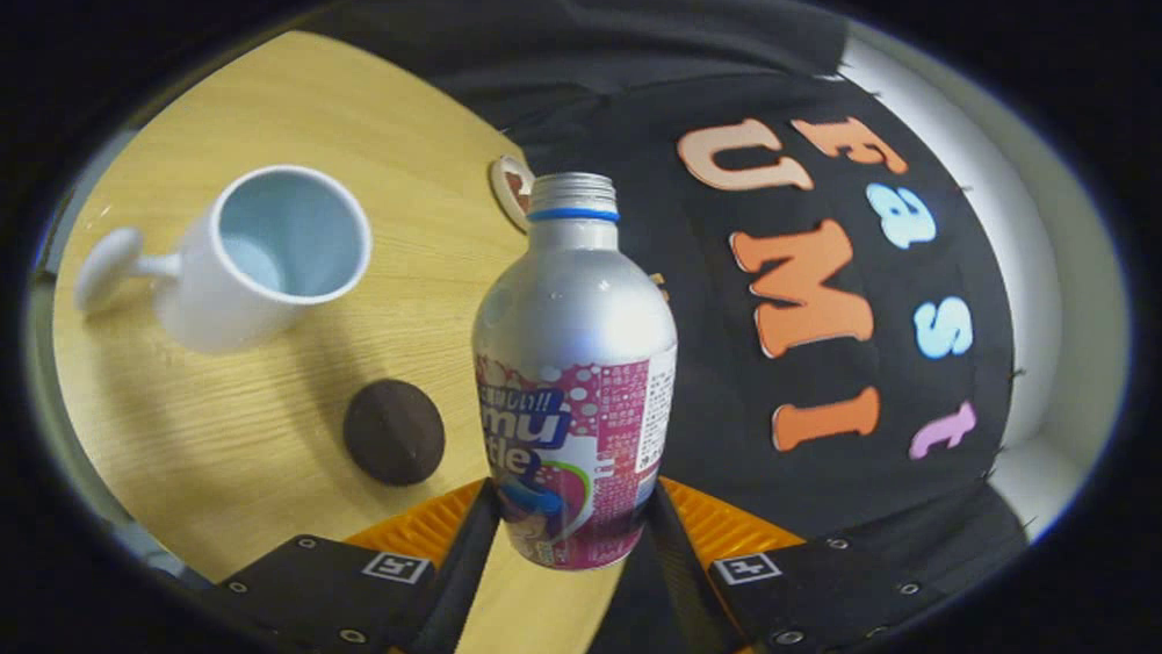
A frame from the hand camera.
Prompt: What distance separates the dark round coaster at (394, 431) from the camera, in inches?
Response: ~10.4 in

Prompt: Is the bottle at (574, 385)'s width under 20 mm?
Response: Nope

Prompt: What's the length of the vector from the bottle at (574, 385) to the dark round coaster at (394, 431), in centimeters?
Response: ~22.3 cm

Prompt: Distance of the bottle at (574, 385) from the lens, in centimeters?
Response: ~9.9 cm

